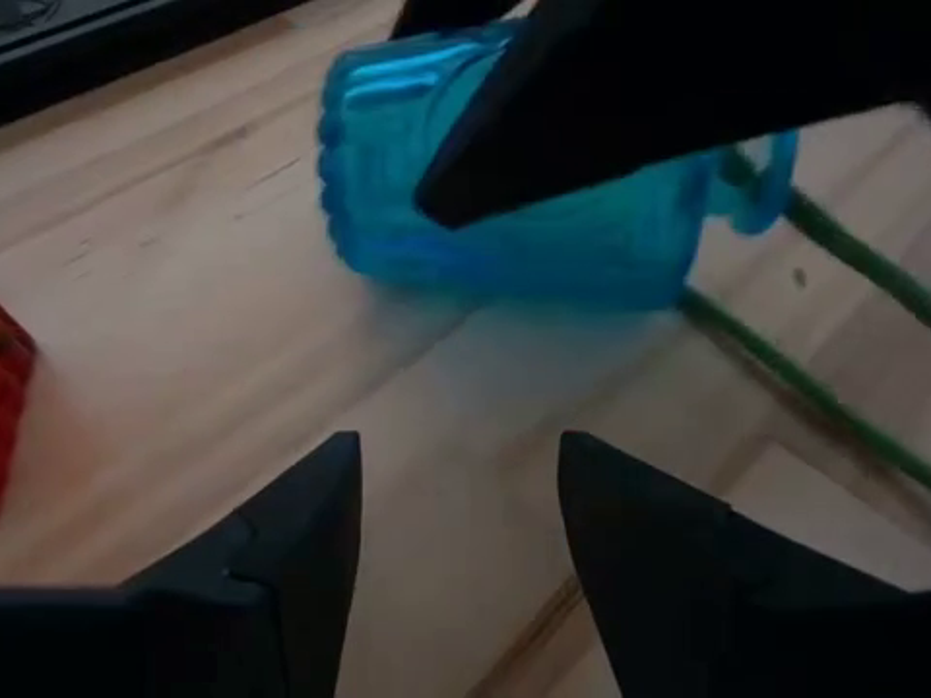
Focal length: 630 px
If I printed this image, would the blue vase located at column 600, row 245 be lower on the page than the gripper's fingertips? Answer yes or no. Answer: no
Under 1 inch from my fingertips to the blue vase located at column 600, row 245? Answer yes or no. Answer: no
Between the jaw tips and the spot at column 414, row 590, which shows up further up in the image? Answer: the jaw tips
